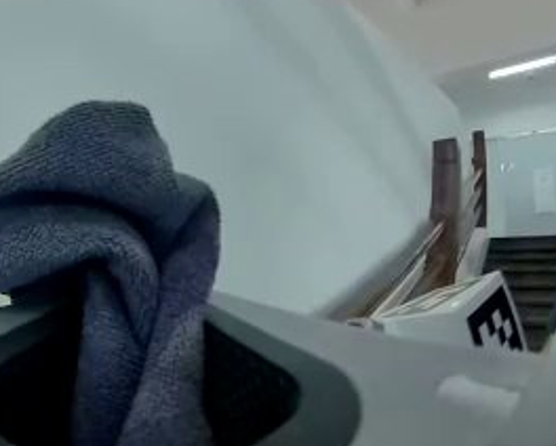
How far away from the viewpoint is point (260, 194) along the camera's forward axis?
62.9cm

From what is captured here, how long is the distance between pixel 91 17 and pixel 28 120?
184 mm

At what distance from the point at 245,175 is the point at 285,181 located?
124 millimetres

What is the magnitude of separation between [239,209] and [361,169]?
0.538 m

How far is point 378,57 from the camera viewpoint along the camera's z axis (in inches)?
47.47

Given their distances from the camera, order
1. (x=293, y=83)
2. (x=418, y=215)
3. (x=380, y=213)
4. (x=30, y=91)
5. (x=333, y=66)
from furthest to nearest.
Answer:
(x=418, y=215)
(x=380, y=213)
(x=333, y=66)
(x=293, y=83)
(x=30, y=91)

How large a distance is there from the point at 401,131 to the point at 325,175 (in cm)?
70.9

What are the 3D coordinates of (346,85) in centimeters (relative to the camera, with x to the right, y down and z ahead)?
(22.5, -39.8, 95.2)

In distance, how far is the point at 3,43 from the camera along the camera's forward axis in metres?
0.236

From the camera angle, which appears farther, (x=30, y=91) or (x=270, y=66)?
(x=270, y=66)

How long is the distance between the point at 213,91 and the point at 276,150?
7.74 inches

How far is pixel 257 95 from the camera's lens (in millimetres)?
619

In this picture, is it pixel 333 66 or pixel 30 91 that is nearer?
pixel 30 91

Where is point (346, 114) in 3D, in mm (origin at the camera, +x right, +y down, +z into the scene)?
(210, -302, 938)

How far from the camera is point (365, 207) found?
101.6 cm

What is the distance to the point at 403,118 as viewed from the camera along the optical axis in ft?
4.595

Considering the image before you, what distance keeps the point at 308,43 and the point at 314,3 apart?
0.172 meters

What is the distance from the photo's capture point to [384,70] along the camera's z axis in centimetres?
125.0

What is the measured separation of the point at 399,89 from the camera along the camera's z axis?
4.559ft

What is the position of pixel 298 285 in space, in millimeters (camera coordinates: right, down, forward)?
(45, 134, 743)

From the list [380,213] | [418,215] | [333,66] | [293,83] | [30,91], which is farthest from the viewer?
[418,215]

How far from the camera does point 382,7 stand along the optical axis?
4.294m

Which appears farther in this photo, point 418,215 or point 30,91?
point 418,215
